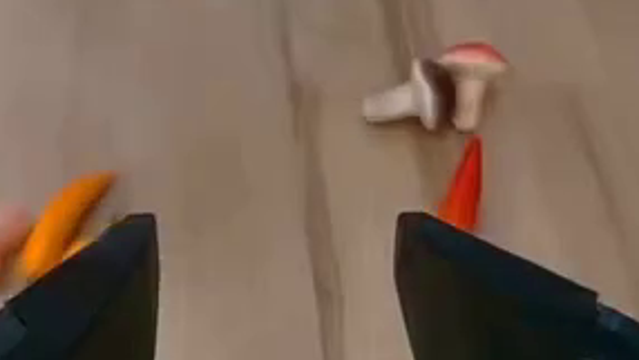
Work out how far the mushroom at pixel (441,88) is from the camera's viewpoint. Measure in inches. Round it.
11 in
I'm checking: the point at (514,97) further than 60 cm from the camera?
no
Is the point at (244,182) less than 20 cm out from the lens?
no
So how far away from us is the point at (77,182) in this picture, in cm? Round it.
27 cm
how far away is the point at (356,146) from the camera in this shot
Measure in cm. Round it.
30 cm
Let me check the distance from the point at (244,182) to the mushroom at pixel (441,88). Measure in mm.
85 mm
